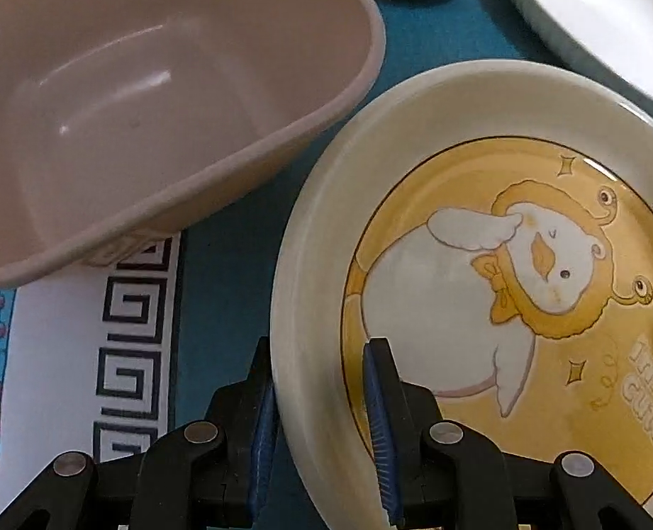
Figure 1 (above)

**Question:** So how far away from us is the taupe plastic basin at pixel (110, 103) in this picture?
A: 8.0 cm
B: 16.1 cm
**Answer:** B

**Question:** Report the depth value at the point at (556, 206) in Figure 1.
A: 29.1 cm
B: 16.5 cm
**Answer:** B

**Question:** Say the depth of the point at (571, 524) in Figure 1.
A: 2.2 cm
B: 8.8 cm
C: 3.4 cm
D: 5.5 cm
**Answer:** D

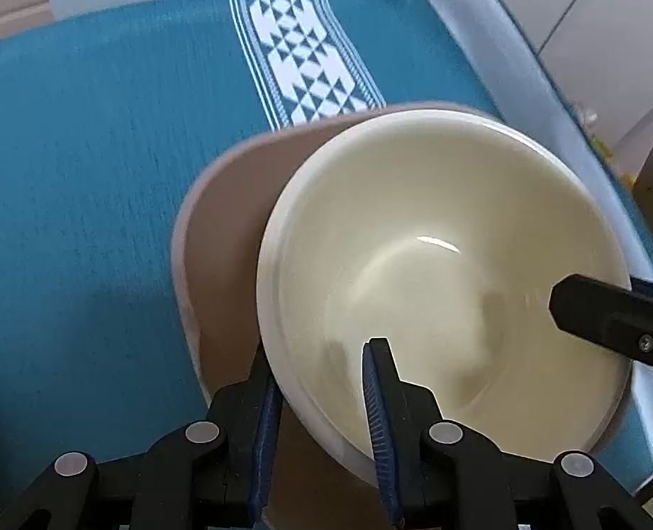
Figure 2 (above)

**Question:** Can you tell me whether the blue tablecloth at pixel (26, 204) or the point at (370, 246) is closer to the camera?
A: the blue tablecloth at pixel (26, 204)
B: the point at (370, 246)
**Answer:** B

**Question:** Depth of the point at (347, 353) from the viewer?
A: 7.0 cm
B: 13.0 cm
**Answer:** B

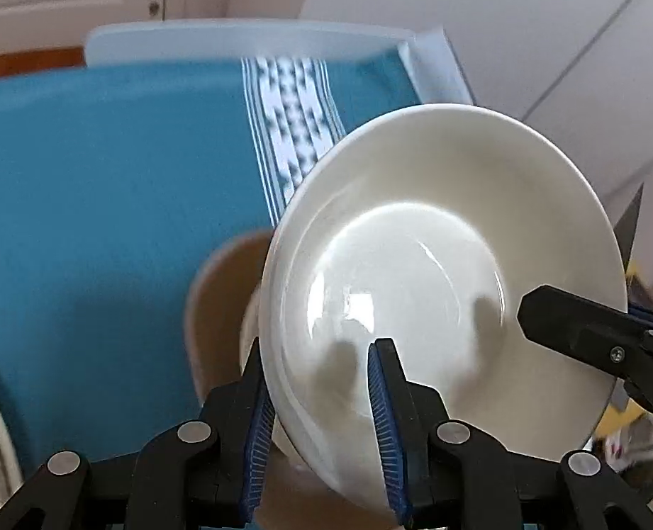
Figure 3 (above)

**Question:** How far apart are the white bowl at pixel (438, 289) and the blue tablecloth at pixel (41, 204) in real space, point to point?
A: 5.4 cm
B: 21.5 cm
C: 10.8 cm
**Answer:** B

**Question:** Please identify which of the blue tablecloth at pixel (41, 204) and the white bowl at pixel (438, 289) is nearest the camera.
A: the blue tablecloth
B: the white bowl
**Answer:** B

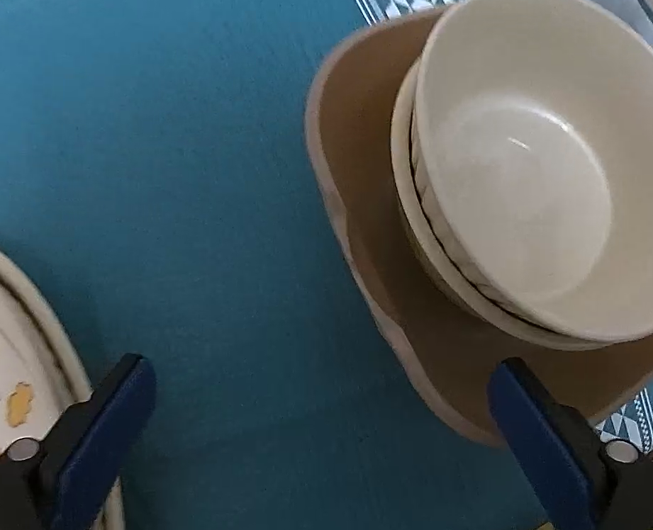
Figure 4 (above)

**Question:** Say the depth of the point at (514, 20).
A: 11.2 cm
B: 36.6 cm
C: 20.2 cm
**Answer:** A

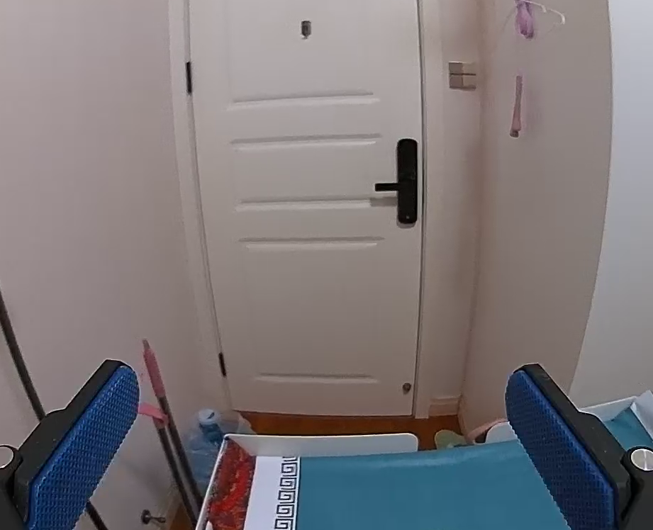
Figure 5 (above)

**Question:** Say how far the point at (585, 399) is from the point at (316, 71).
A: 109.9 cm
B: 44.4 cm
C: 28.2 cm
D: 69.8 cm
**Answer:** A

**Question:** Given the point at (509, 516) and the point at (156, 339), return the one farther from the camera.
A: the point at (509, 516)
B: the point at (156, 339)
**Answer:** B

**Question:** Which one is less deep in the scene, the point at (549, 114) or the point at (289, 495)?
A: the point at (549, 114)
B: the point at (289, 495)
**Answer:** B

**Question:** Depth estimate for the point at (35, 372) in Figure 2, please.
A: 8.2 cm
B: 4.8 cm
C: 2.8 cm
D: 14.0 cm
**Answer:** D

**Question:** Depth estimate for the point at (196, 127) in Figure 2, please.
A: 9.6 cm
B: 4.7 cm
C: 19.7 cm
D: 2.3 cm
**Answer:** C

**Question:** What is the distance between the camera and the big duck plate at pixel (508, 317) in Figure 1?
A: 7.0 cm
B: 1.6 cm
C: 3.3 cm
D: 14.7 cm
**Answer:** D

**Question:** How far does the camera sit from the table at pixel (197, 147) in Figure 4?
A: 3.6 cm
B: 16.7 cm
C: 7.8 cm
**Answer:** B

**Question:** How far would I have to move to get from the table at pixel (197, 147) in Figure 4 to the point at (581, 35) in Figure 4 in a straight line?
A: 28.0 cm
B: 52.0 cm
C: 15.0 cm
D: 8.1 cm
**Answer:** C

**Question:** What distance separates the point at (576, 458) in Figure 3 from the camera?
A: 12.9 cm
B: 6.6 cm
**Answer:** B

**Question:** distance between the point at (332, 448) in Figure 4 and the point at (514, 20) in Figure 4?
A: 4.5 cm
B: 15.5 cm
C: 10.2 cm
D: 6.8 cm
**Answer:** B

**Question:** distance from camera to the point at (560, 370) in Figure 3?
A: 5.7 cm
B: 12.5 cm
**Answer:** B

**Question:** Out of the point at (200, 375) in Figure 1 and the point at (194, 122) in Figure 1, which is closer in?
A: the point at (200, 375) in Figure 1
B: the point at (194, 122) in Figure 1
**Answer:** A

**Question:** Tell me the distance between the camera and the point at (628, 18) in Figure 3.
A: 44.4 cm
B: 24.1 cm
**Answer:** A

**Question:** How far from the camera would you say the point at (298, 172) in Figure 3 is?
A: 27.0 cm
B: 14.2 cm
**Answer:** A

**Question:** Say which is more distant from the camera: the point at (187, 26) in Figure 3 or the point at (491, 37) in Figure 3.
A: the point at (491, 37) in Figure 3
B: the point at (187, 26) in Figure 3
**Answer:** A

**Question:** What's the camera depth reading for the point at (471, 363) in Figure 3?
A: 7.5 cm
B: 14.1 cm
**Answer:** B

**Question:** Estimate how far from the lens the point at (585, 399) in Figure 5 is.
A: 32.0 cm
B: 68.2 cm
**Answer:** B

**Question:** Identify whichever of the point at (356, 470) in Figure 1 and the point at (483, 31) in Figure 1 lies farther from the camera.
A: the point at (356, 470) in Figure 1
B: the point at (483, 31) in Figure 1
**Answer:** B

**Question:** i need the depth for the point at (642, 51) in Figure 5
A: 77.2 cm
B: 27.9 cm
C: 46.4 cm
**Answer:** C

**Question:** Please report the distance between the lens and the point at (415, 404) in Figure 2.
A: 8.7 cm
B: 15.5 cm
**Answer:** A

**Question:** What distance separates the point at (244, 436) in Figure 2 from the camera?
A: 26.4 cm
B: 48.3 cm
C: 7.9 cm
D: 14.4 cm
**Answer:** C

